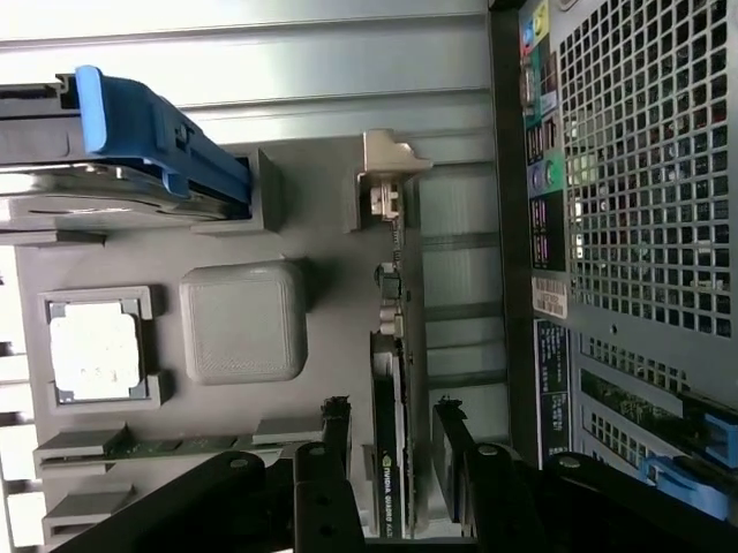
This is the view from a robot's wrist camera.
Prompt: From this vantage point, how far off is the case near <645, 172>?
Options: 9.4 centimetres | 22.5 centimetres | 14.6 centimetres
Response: 14.6 centimetres

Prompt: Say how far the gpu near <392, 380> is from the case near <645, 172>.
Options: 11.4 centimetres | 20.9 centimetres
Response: 11.4 centimetres

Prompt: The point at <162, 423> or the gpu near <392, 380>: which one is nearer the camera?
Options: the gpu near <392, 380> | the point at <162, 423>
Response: the gpu near <392, 380>

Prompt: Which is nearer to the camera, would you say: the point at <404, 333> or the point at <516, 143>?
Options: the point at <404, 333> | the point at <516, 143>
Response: the point at <404, 333>

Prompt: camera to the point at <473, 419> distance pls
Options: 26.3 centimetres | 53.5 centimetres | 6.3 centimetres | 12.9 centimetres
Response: 26.3 centimetres

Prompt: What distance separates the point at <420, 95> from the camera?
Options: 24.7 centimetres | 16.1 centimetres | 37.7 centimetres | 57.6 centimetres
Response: 24.7 centimetres

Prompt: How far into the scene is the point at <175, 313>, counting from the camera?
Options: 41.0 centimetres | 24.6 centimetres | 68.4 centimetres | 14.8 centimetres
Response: 24.6 centimetres

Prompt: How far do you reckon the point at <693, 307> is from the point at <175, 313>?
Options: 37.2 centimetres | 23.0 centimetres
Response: 23.0 centimetres

